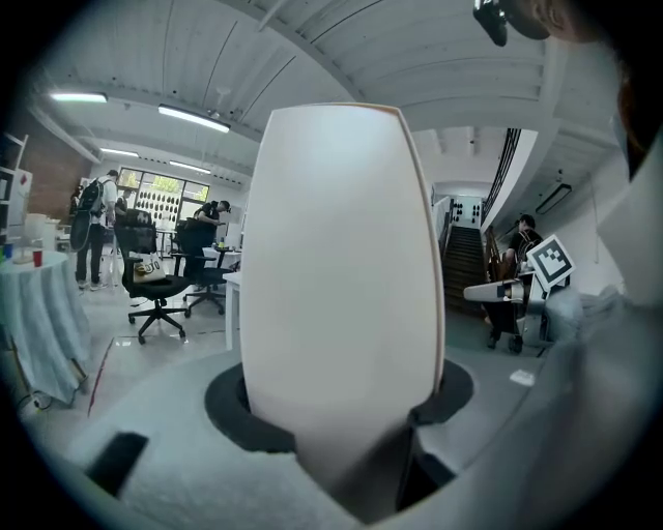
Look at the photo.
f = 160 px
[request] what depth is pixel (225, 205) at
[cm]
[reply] 234.5
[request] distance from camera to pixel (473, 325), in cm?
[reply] 200.4
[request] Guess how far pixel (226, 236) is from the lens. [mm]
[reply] 4726
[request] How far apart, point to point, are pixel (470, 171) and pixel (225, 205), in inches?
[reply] 350.9
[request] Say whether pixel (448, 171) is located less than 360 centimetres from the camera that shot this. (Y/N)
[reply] N
